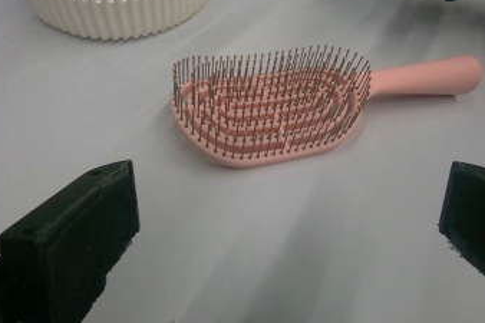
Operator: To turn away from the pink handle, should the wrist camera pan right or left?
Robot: left
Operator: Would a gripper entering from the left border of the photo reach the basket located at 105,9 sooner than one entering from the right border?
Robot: yes
